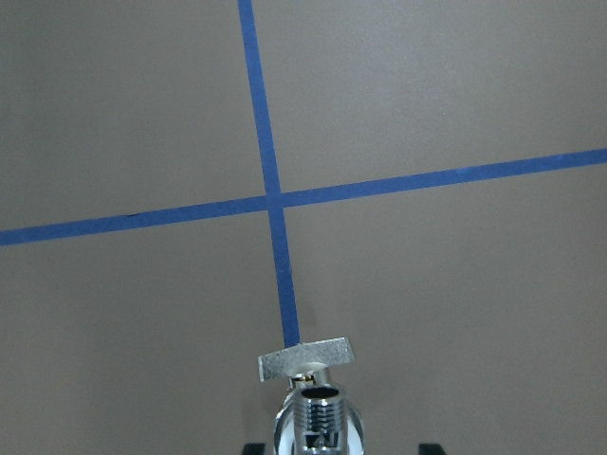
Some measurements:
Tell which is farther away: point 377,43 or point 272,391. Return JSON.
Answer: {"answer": "point 377,43"}
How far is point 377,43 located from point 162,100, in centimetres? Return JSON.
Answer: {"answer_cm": 15.6}
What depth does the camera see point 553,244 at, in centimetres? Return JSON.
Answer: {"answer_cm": 28.1}
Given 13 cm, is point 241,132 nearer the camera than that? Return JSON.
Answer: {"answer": false}
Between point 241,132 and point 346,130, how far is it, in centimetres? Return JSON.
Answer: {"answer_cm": 7.2}
